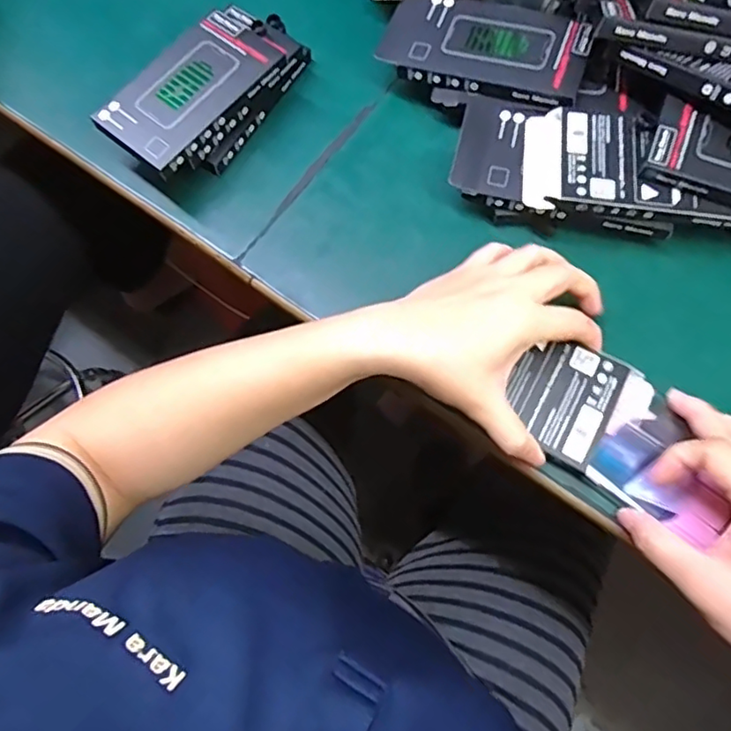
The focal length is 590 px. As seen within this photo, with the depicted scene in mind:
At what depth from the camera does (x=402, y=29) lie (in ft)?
1.456

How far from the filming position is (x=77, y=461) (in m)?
0.345

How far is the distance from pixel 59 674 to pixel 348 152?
377 mm

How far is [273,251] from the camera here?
432 millimetres

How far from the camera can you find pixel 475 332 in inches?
13.45

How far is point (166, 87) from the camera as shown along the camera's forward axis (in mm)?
427

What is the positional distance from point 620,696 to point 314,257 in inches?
34.82

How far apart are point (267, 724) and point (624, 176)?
371 millimetres

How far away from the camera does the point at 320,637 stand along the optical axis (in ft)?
0.908

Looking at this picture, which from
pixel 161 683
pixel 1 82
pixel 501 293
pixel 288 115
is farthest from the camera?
pixel 1 82

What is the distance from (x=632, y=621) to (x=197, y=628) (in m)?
0.893

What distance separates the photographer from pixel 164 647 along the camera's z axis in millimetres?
247

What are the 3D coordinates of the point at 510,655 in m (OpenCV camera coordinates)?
(0.125, 0.251, 0.522)

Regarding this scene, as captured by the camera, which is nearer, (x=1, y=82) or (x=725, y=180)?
(x=725, y=180)

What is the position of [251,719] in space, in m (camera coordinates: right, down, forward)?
(-0.044, 0.137, 0.234)

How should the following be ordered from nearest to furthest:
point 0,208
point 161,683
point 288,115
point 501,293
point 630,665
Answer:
point 161,683
point 501,293
point 288,115
point 0,208
point 630,665

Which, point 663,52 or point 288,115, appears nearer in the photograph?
point 663,52

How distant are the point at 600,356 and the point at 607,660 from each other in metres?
0.777

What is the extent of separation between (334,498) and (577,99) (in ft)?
1.440

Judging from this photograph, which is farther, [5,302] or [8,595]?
[5,302]

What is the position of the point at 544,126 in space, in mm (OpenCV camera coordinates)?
(127, -169, 410)

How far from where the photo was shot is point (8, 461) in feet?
1.050

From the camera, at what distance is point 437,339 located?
34.2cm
